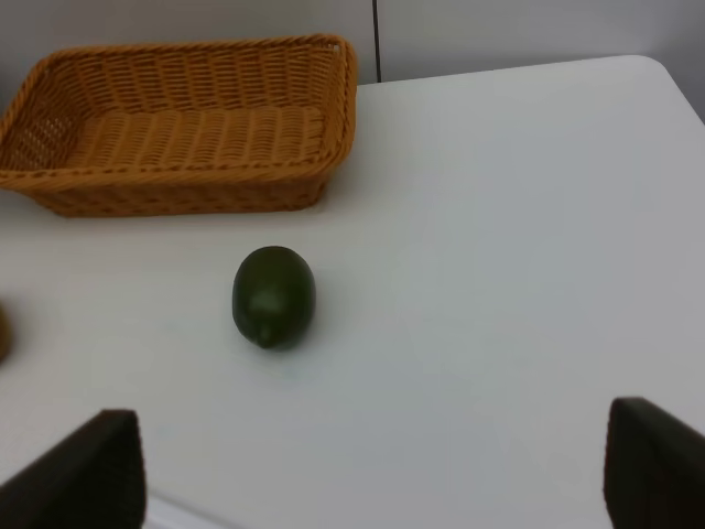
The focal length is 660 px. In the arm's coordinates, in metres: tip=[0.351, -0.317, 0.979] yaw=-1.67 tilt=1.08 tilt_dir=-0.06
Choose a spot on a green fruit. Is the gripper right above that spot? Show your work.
Green fruit: pixel (273, 295)
Where the gripper would land: below the picture
Gap right in the picture: about -0.068 m
Gap up in the picture: about 0.199 m
Picture right, in the arm's axes = (cos(yaw), sin(yaw)) = (cos(-1.67), sin(-1.67)) = (-0.099, -0.995)
Picture up, in the arm's axes = (-sin(yaw), cos(yaw)) = (0.995, -0.099)
Move = gap right * picture right + gap up * picture up = -0.068 * (-0.099, -0.995) + 0.199 * (0.995, -0.099) = (0.205, 0.048) m
New position = tip + move = (0.351, -0.317) + (0.205, 0.048) = (0.556, -0.269) m
Distance to move = sqrt(0.205^2 + 0.048^2) = 0.211 m
Lined up (within 0.02 m)? 0.211 >= 0.02, so no
